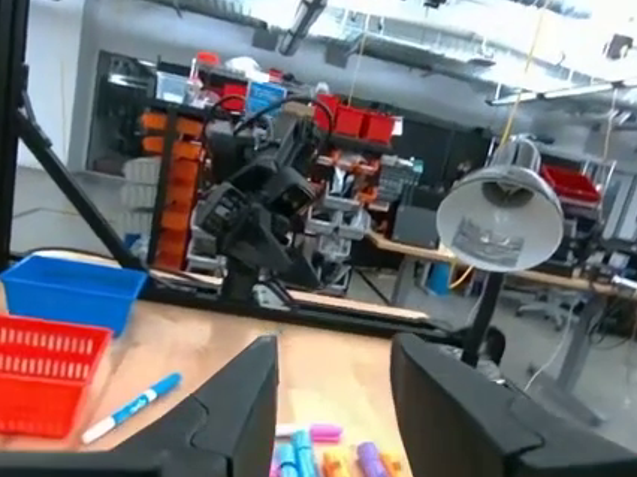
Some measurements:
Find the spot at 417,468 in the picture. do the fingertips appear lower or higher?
higher
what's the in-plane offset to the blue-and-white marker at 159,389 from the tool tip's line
5.2 in left, 8.6 in down
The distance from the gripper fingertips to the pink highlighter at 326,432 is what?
around 14.9 in
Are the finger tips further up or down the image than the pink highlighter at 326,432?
up
